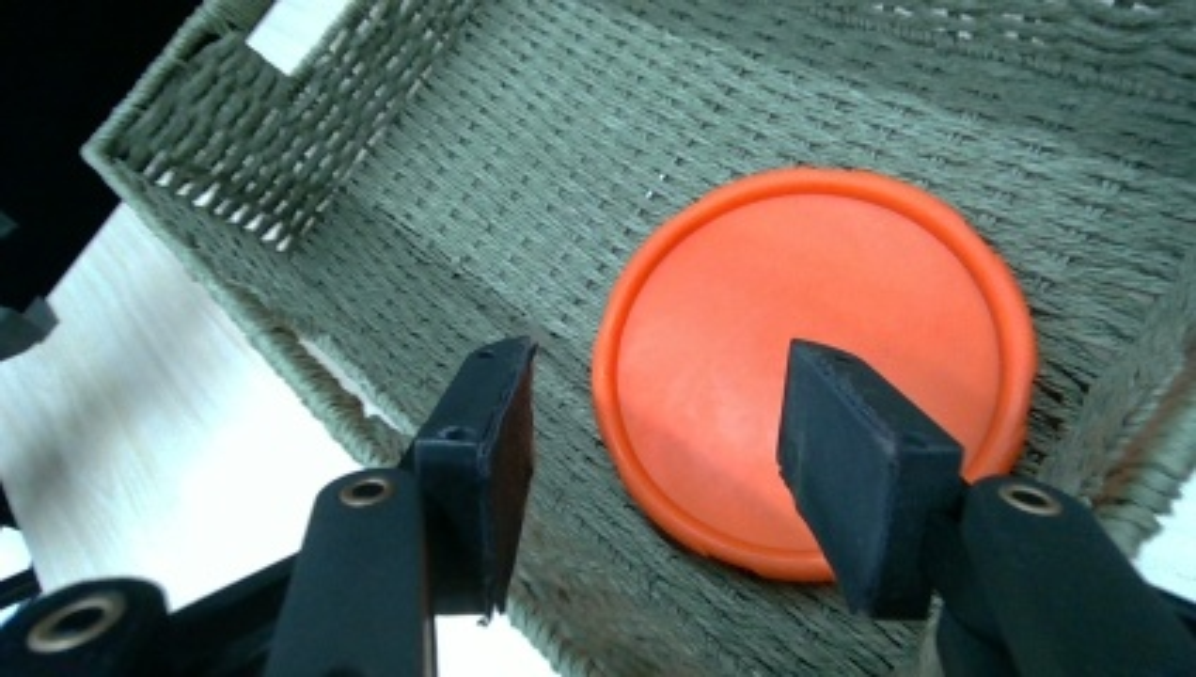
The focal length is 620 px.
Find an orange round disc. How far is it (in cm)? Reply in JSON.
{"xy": [748, 317], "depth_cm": 23.0}
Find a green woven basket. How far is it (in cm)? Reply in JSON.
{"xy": [424, 212], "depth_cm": 34.3}
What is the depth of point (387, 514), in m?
0.065
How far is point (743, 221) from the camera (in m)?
0.244
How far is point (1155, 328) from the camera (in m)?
0.175
